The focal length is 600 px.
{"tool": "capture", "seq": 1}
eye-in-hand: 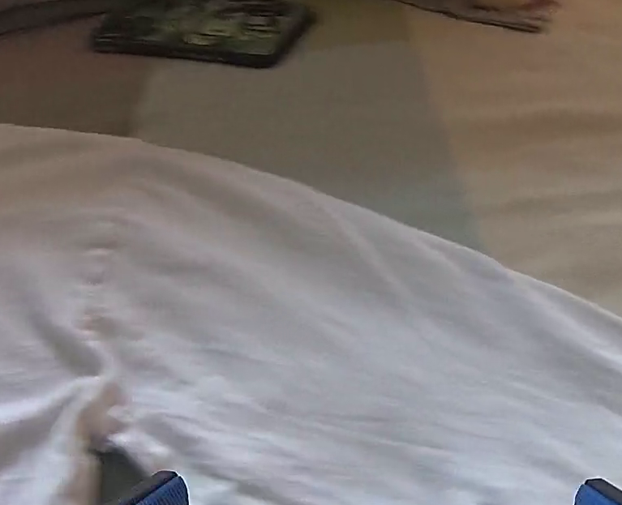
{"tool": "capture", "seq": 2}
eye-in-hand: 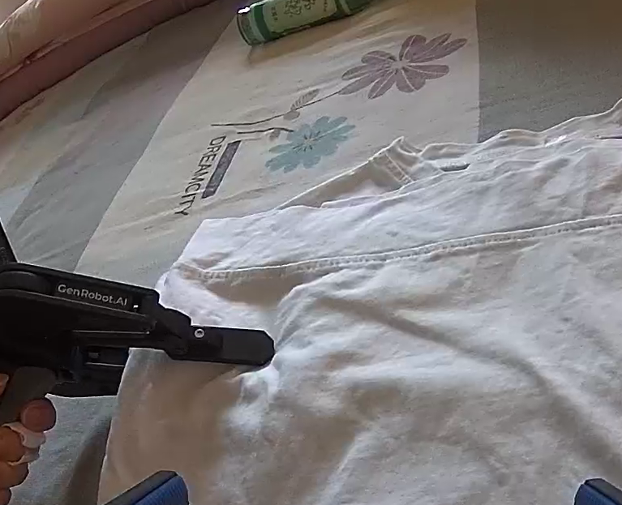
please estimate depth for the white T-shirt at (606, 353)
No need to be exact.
~217 mm
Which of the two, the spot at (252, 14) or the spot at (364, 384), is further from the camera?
the spot at (252, 14)
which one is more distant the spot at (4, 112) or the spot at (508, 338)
the spot at (4, 112)
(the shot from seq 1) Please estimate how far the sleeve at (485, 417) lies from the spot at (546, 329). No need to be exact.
~46 mm
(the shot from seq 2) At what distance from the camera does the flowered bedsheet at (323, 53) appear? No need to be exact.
~588 mm
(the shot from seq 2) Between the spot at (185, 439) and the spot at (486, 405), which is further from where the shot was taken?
the spot at (185, 439)
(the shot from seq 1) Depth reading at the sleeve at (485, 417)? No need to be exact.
~193 mm
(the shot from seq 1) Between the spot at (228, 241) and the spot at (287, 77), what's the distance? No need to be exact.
~145 mm
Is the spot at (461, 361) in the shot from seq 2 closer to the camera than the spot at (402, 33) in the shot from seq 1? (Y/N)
Y
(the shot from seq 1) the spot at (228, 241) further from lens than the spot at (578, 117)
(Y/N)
N
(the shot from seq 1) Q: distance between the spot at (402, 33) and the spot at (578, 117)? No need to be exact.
~137 mm
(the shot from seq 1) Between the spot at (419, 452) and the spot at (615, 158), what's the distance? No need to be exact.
~193 mm
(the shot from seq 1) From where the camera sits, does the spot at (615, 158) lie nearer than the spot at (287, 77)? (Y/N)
Y
